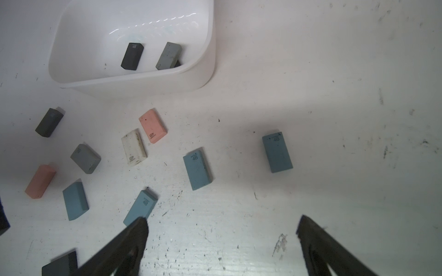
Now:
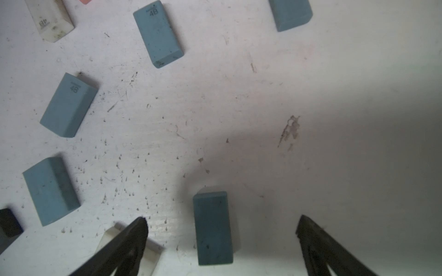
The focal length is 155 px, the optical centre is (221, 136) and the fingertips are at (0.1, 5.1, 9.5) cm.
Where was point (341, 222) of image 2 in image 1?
out of view
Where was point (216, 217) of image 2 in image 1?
out of view
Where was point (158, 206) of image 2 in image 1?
out of view
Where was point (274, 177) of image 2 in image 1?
out of view
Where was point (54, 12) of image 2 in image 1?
[138, 152]
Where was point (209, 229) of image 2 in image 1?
out of view
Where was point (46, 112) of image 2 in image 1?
[127, 215]
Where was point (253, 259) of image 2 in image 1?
out of view
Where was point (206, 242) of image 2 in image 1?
out of view
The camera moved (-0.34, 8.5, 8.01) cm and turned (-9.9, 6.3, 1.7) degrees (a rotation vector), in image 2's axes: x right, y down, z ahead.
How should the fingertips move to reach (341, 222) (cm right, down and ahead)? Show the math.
Same point in image 1: out of view, so can't triangulate
Depth by eye ≈ 11.2 cm
Right of the camera ≈ 8.7 cm
Down from the camera ≈ 5.8 cm
Offset = (right, down, depth) − fingertips = (8.7, 5.8, 11.2) − (0.1, 5.1, 9.5) = (8.6, 0.7, 1.7) cm
Between the fingers? no
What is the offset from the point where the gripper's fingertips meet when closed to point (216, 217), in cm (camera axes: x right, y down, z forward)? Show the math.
Same point in image 1: out of view, so can't triangulate
Depth by eye ≈ 10.9 cm
Right of the camera ≈ -0.4 cm
Down from the camera ≈ 5.3 cm
Offset = (right, down, depth) − fingertips = (-0.4, 5.3, 10.9) − (0.1, 5.1, 9.5) = (-0.5, 0.2, 1.4) cm
Between the fingers? maybe
